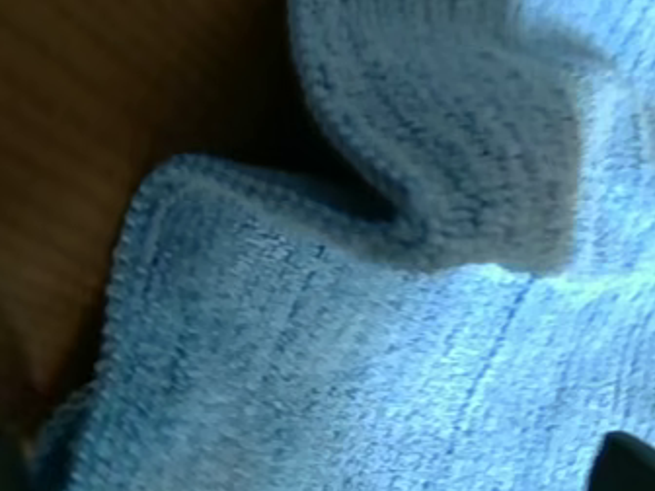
L/R of the sky-blue cloth located at (385, 349) w.r.t. gripper	Right.
tool tip to the sky-blue cloth located at (385, 349) along axis	2.0 in.
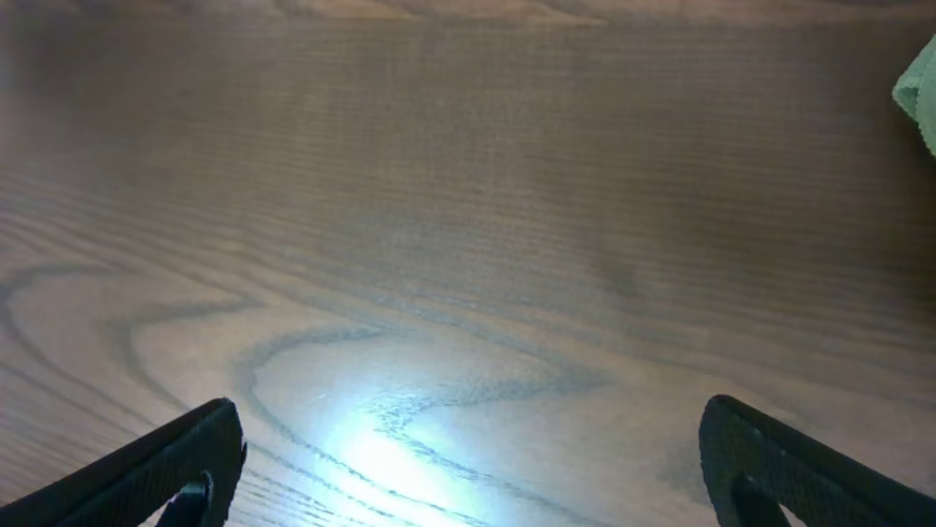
L/R of the green cloth located at (911, 100) w.r.t. gripper	Right.
tool tip to the green cloth located at (911, 100) along axis	5.7 in.
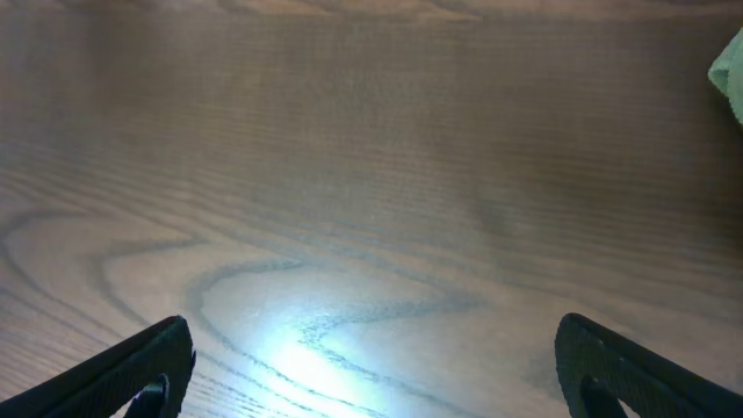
L/R of the green cloth located at (721, 77) w.r.t. gripper	Right.
tool tip to the green cloth located at (721, 77) along axis	5.7 in.
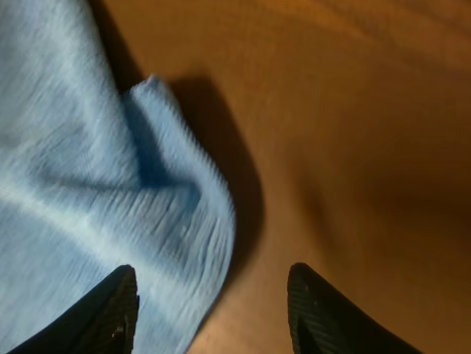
L/R of the sky-blue cloth located at (57, 183) w.r.t. gripper	Left.
tool tip to the sky-blue cloth located at (57, 183) along axis	4.3 in.
